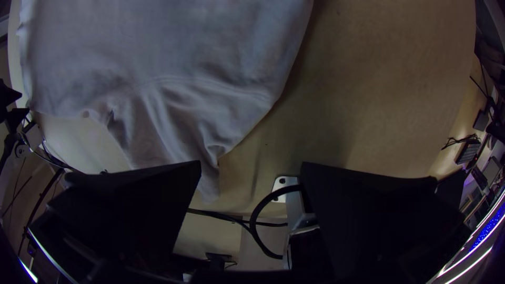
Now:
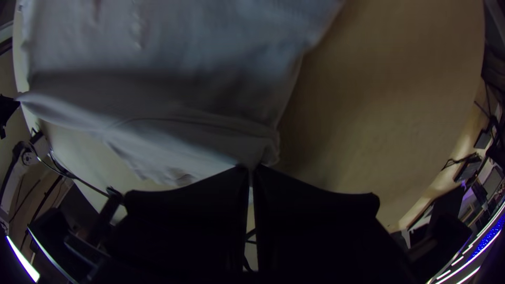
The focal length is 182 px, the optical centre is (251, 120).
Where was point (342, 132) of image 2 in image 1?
[356, 75]
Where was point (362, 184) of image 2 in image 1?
[378, 142]
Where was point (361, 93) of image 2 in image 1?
[370, 36]
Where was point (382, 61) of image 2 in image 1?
[385, 8]
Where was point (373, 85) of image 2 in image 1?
[380, 29]
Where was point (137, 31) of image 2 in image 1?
out of view
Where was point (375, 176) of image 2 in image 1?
[390, 134]
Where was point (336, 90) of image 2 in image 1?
[348, 30]
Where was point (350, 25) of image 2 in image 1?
out of view
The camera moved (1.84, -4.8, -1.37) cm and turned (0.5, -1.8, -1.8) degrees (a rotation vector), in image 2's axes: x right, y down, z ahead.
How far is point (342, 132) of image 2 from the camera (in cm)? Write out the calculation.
Same point in image 1: (356, 75)
Lens distortion: too large to triangulate
Estimated depth ≈ 15.4 cm
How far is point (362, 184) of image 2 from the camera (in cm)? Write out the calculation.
Same point in image 1: (378, 142)
Lens distortion: too large to triangulate
Estimated depth ≈ 18.9 cm
